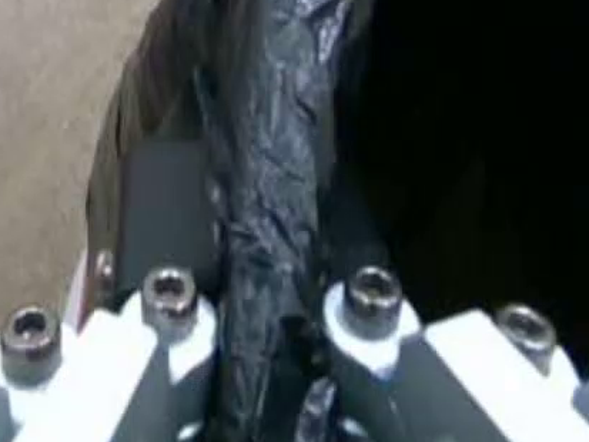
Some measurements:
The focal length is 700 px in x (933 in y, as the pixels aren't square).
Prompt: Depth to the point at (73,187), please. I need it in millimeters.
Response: Approx. 525 millimetres

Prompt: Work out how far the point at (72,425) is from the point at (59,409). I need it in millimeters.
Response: Approx. 3 millimetres

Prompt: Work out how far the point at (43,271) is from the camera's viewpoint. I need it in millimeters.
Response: Approx. 492 millimetres

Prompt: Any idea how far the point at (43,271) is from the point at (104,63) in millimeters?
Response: Approx. 157 millimetres

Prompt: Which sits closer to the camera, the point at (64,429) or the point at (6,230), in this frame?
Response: The point at (64,429)

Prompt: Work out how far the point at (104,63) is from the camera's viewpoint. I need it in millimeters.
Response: Approx. 577 millimetres

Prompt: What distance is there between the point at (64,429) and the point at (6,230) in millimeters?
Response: Approx. 462 millimetres

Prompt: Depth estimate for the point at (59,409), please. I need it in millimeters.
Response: Approx. 75 millimetres

